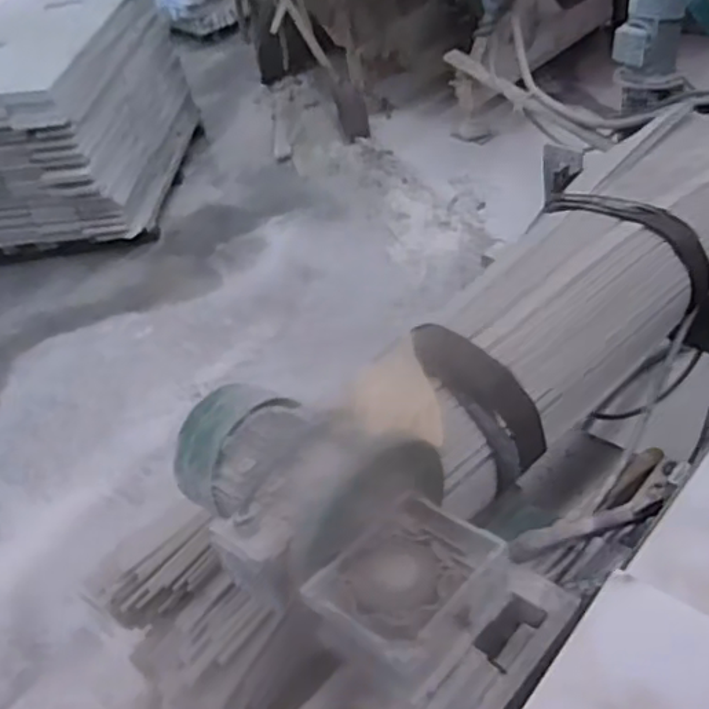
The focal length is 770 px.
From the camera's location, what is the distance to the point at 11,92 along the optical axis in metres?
2.39

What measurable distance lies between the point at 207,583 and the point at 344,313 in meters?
1.51

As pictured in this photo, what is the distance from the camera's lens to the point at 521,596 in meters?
0.71

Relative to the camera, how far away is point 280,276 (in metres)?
2.54

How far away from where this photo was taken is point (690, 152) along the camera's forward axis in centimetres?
124.2

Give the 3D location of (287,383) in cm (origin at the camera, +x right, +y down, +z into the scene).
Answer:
(-16.9, 9.3, 219.6)

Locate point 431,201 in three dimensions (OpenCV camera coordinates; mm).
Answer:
(274, -488, 2594)

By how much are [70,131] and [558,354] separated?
1.90 meters

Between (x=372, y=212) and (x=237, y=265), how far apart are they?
47.5cm

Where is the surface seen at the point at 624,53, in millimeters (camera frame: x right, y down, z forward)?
(774, -837, 2183)

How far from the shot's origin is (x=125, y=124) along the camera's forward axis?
278.4 cm

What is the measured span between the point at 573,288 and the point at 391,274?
4.509 feet

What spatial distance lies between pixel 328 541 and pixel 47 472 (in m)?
1.56

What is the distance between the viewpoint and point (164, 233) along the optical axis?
2850mm

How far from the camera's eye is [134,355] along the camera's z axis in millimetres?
2398

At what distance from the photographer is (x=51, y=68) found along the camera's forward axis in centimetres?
246.4

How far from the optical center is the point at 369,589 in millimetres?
631

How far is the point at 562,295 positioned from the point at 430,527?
49.5 cm
